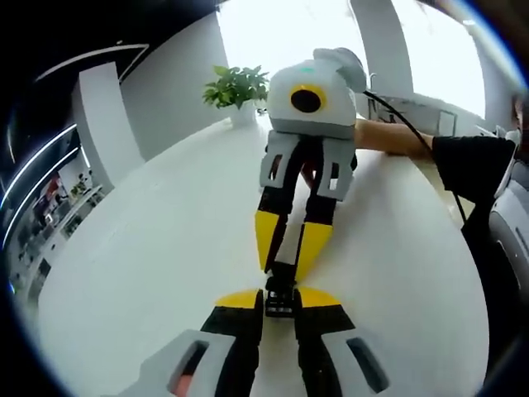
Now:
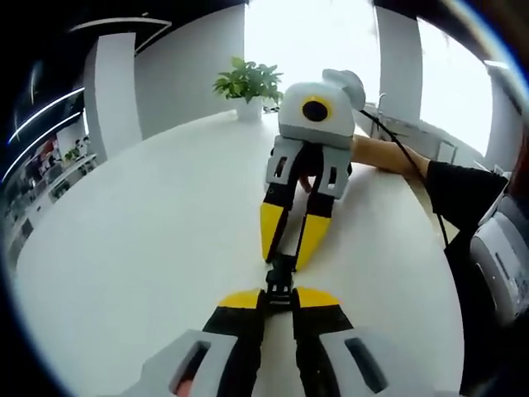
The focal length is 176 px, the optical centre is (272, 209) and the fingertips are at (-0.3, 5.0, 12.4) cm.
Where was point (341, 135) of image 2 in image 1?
[340, 124]
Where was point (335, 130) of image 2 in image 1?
[332, 119]
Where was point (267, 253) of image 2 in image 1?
[264, 265]
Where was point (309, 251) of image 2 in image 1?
[311, 258]
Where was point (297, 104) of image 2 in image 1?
[284, 95]
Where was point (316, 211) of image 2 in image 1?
[315, 218]
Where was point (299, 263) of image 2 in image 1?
[299, 273]
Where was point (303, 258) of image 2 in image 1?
[305, 265]
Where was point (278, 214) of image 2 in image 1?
[273, 223]
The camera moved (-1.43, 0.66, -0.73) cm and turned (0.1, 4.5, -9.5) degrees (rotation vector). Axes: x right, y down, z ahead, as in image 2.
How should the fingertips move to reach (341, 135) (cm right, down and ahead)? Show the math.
Match in image 1: (340, 124)
Lens distortion: too large to triangulate
Estimated depth ≈ 14.7 cm
Right of the camera ≈ 6.5 cm
Down from the camera ≈ -7.0 cm
Offset = (right, down, depth) − fingertips = (6.5, -7.0, 14.7) − (-0.3, 5.0, 12.4) = (6.8, -12.0, 2.3) cm
Between the fingers? no
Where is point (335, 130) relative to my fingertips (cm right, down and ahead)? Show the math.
Match in image 1: (332, 119)
Lens distortion: too large to triangulate
Estimated depth ≈ 14.5 cm
Right of the camera ≈ 5.8 cm
Down from the camera ≈ -7.3 cm
Offset = (right, down, depth) − fingertips = (5.8, -7.3, 14.5) − (-0.3, 5.0, 12.4) = (6.1, -12.3, 2.1) cm
Between the fingers? no
